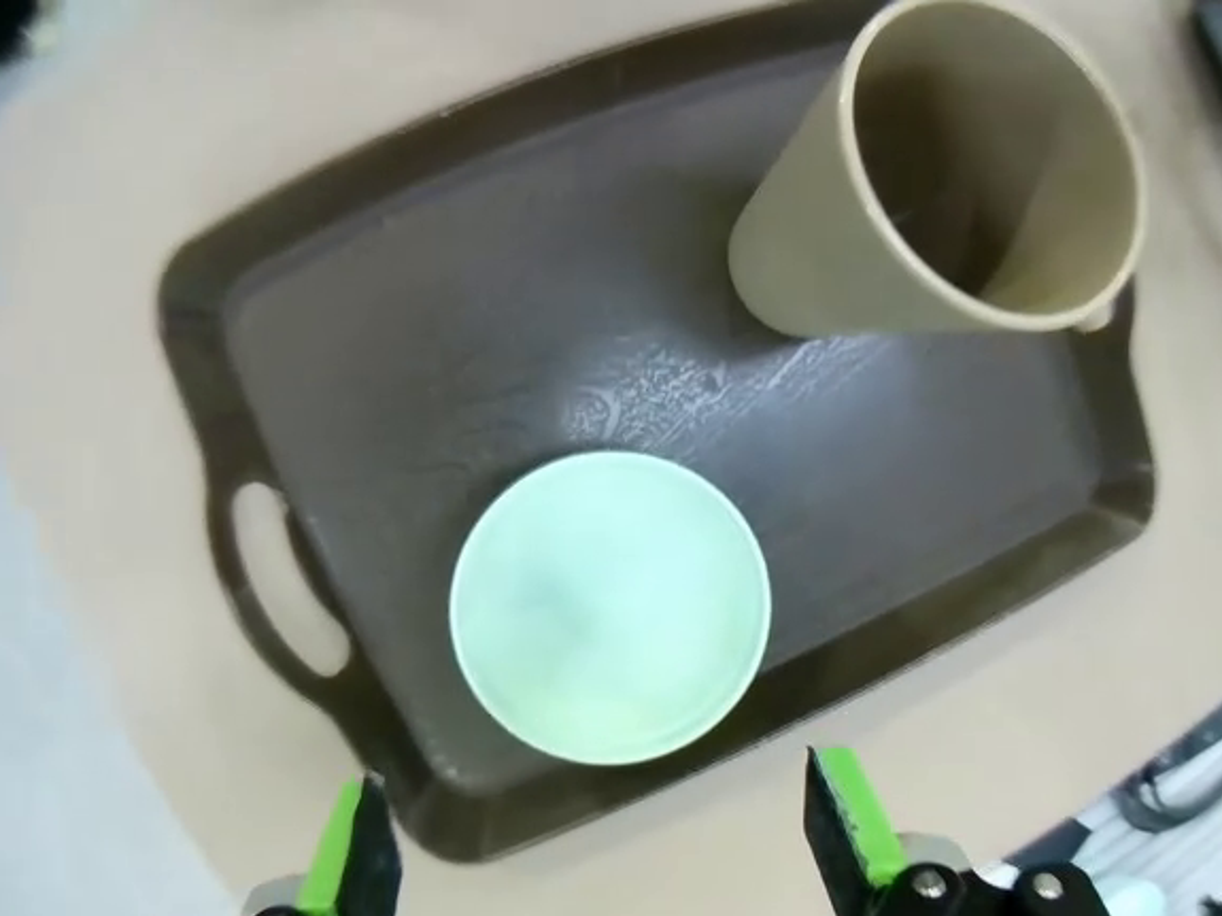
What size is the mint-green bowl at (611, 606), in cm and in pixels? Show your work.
Physical span ≈ 11.5 cm
Edges: (449, 608), (770, 608)
Apparent span = 770 − 449 = 321 px
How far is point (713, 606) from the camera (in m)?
0.301
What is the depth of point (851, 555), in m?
0.335
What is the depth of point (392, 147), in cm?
26.3
